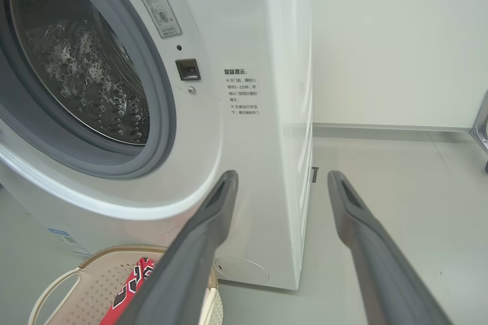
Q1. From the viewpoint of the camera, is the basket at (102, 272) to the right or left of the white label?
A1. left

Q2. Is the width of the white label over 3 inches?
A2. Nope.

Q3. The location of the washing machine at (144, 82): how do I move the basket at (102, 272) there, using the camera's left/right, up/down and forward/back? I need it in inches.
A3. right by 8.2 / up by 11.9 / back by 8.0

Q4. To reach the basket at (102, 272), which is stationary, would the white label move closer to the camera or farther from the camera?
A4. farther

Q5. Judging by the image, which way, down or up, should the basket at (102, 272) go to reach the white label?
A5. up

